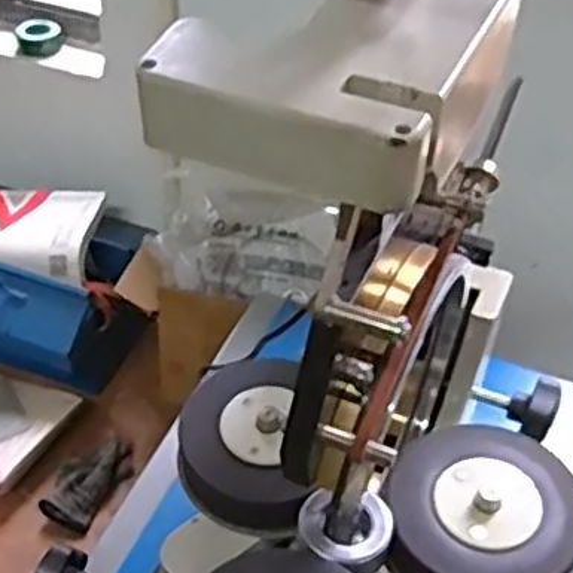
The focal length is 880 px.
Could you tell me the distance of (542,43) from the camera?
971mm

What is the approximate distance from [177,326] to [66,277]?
0.174 m

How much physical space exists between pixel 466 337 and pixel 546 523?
0.214 meters

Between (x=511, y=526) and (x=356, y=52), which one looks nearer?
(x=356, y=52)

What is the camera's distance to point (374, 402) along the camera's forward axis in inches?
21.70

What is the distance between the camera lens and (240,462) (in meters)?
0.622

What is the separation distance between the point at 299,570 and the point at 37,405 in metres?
0.694

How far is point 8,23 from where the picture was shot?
1310 mm

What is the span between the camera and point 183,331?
42.98 inches

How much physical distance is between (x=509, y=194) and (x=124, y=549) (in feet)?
1.973

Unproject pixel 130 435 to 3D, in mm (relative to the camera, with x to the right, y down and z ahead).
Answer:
(-216, 206, 1190)

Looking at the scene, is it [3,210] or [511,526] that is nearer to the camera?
[511,526]

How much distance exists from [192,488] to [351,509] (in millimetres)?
122

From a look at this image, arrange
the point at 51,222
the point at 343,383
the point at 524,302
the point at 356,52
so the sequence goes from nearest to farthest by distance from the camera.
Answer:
the point at 356,52
the point at 343,383
the point at 524,302
the point at 51,222

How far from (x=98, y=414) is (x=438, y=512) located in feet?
2.377

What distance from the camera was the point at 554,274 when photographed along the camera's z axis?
1074 millimetres

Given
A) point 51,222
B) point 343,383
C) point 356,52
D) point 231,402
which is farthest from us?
point 51,222

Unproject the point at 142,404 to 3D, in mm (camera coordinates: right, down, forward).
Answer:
(-204, 167, 1225)

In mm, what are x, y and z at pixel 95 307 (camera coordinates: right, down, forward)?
(-254, 30, 1168)

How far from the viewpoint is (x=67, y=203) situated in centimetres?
122.9

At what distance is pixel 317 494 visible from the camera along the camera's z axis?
596mm

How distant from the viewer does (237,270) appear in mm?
1130

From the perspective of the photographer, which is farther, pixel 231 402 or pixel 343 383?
pixel 231 402
